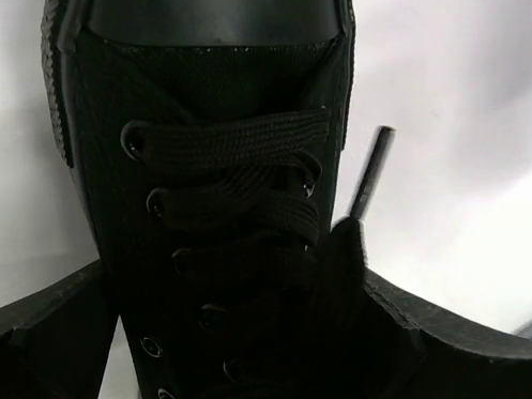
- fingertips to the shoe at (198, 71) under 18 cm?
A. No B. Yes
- B
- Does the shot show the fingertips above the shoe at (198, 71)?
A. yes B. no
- B
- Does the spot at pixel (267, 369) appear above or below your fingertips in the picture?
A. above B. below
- B
